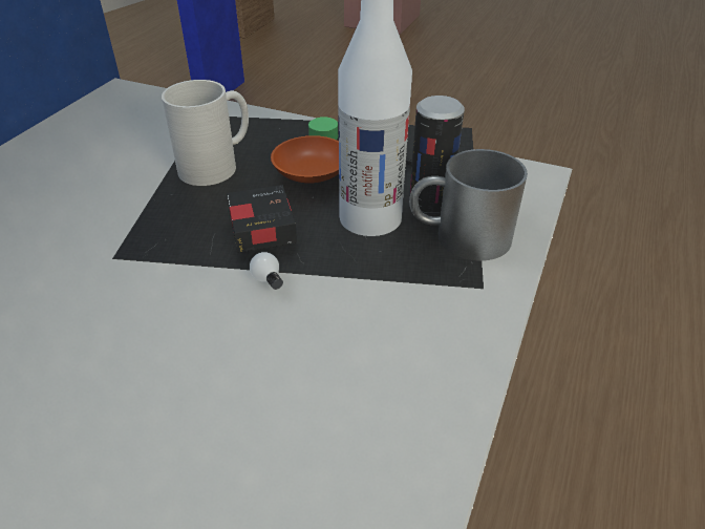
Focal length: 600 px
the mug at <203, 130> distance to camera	29 inches
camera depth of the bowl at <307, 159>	33 inches
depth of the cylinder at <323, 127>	34 inches
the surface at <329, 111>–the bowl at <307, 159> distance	60 inches
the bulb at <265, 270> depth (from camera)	25 inches
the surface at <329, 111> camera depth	90 inches
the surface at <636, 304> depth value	60 inches
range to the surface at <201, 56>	86 inches
